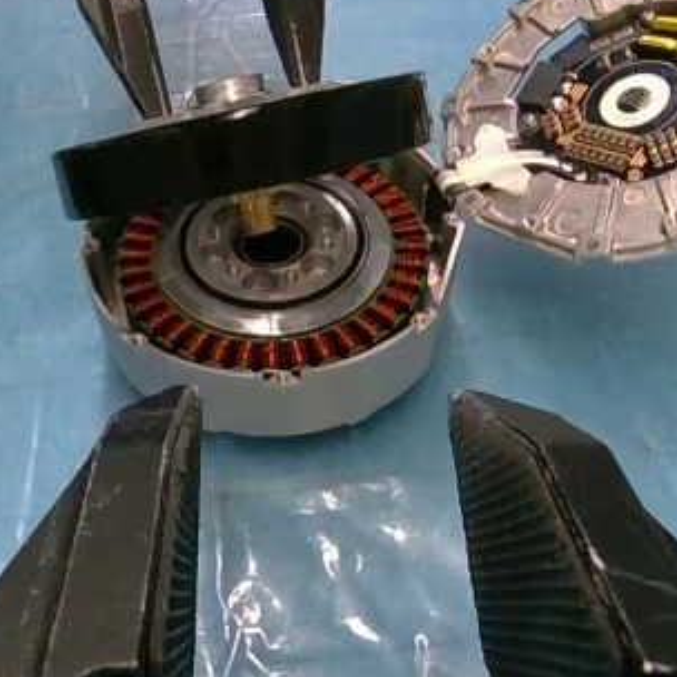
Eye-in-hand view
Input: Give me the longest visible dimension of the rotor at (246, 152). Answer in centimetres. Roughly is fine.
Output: 7 centimetres.
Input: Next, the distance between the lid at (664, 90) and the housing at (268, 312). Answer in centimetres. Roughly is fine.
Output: Around 10 centimetres, point to point.
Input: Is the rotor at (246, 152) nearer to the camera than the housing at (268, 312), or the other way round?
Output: The rotor.
